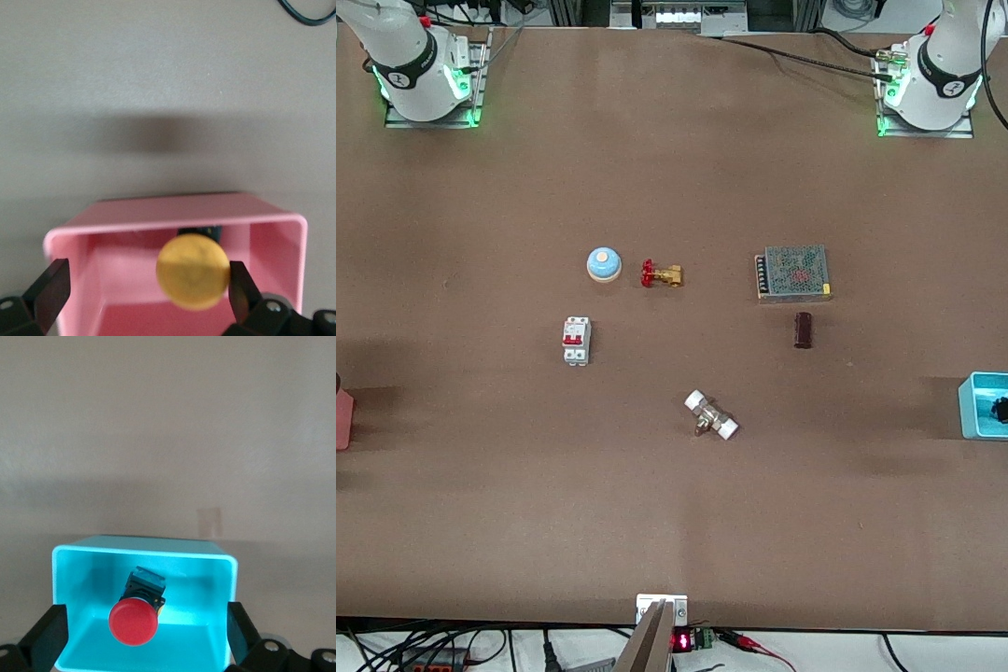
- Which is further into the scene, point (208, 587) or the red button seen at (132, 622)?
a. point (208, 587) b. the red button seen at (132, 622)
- a. point (208, 587)
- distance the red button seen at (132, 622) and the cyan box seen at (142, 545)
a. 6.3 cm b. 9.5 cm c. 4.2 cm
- a. 6.3 cm
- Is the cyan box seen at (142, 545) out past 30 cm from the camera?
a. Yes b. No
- b. No
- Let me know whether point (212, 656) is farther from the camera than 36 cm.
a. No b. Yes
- a. No
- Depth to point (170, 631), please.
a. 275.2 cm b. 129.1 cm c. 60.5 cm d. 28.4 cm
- d. 28.4 cm
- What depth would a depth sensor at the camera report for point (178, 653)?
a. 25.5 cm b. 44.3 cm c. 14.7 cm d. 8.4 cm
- a. 25.5 cm
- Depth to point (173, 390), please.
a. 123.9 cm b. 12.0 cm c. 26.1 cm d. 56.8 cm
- c. 26.1 cm
